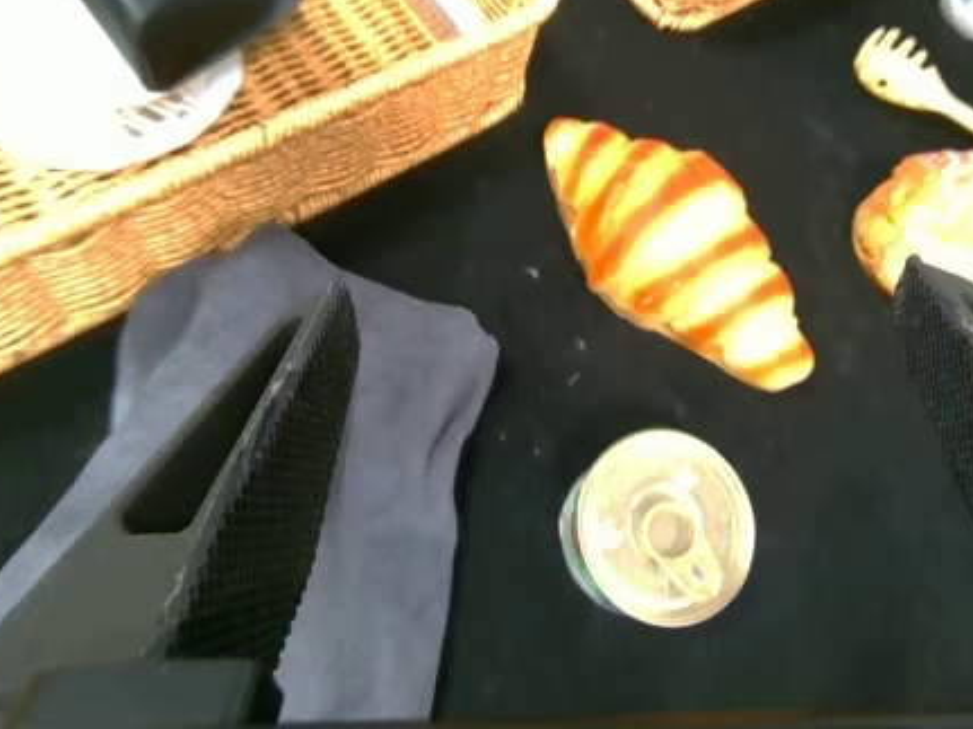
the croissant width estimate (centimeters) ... 7.5
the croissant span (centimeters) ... 12.5
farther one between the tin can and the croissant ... croissant
